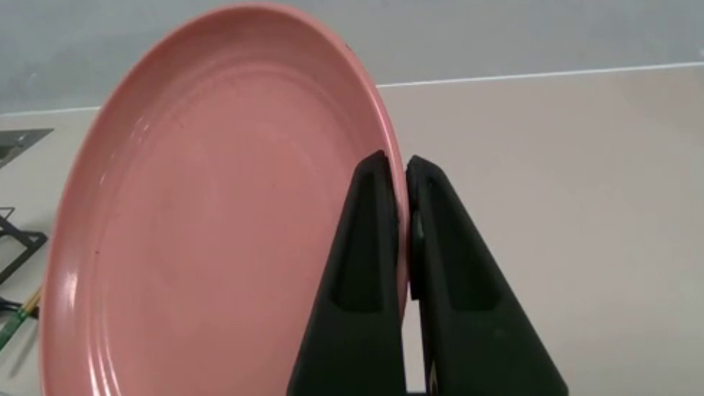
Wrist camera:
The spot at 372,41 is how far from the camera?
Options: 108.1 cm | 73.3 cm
73.3 cm

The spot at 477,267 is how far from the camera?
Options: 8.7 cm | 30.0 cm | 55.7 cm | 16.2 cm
8.7 cm

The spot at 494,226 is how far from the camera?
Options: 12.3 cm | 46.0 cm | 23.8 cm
46.0 cm

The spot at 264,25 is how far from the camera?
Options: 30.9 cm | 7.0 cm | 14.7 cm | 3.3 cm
14.7 cm

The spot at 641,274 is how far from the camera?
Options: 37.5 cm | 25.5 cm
37.5 cm

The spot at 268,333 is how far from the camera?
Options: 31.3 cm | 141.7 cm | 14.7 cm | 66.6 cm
14.7 cm

